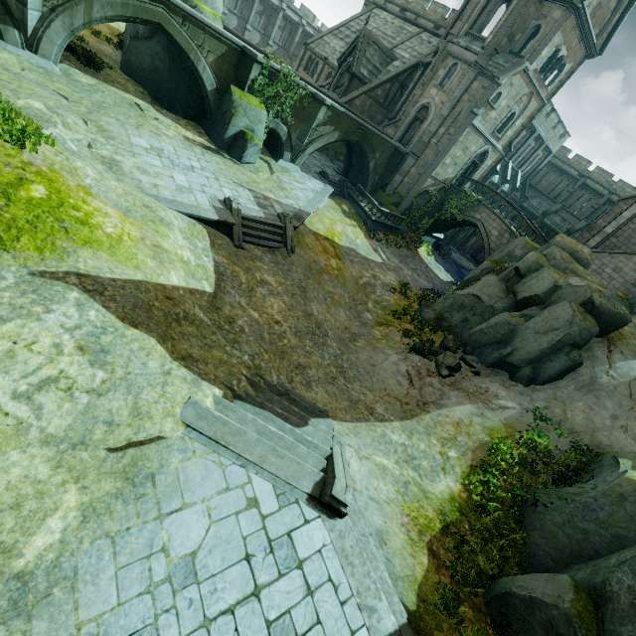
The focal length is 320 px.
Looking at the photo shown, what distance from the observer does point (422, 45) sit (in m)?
31.1

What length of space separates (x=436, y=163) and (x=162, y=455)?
29108 mm

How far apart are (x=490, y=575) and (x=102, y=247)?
42.5ft

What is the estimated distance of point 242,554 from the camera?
579 cm

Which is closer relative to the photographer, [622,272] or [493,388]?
[493,388]

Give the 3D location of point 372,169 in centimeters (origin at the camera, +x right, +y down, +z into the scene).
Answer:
(467, -1280, 2741)

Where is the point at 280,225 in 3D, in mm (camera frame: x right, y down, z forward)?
(-1888, -4707, 16109)

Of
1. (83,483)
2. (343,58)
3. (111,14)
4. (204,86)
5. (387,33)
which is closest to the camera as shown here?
(83,483)

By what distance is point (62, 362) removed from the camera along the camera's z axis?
5.93 meters

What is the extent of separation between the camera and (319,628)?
5.62 meters

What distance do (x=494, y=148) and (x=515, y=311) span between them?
20.2m

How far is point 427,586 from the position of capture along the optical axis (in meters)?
7.44

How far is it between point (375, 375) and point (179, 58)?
1977 centimetres

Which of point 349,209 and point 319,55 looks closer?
point 349,209

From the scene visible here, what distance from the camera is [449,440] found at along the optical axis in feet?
37.7

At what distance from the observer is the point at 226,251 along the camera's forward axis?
43.0 feet

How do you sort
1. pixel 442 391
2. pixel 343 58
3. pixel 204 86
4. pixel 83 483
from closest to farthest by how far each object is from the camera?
pixel 83 483
pixel 442 391
pixel 204 86
pixel 343 58

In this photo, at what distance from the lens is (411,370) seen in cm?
1427

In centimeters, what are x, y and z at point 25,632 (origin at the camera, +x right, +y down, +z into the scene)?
(-370, 398, 402)

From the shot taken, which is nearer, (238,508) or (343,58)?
(238,508)

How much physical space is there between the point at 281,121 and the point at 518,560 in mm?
24568

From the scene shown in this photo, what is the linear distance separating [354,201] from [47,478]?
27158 millimetres

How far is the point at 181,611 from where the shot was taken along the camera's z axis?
4.87 meters
